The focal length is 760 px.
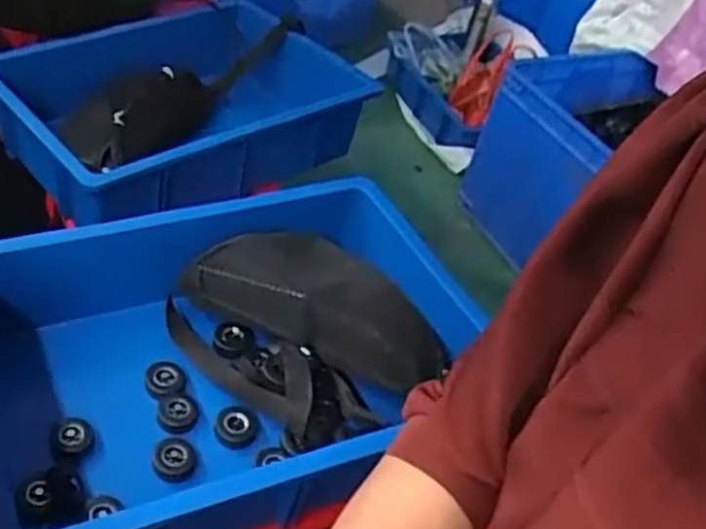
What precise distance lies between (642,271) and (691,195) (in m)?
0.031

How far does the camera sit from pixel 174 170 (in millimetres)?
837

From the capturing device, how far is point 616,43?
5.884 ft

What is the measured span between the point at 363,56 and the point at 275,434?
1.611m

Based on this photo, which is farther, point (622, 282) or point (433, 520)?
point (433, 520)

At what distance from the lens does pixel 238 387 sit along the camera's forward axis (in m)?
0.680

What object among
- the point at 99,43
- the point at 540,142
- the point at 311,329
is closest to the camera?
the point at 311,329

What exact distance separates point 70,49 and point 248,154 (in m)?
0.267

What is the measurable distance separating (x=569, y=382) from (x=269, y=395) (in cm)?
40.6

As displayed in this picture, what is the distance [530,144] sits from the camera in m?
1.611

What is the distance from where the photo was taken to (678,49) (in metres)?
1.762

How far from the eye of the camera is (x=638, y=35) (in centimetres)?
177.2

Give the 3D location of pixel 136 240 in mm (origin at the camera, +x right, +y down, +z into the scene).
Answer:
(-205, -24, 696)

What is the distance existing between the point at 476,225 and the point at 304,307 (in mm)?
1028

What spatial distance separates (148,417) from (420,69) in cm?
140.4

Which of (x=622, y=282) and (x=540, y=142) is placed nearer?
(x=622, y=282)

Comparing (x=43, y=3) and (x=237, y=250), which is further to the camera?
(x=43, y=3)

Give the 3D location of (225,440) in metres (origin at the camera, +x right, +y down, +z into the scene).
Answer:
(-0.114, 0.157, 0.661)

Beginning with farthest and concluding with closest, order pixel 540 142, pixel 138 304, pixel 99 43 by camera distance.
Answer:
pixel 540 142, pixel 99 43, pixel 138 304

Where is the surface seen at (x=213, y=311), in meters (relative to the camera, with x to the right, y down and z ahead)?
(-0.136, 0.045, 0.723)

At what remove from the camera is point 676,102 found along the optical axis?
10.79 inches

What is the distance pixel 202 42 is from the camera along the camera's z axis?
112.4cm

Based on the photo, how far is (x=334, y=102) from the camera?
0.987 meters
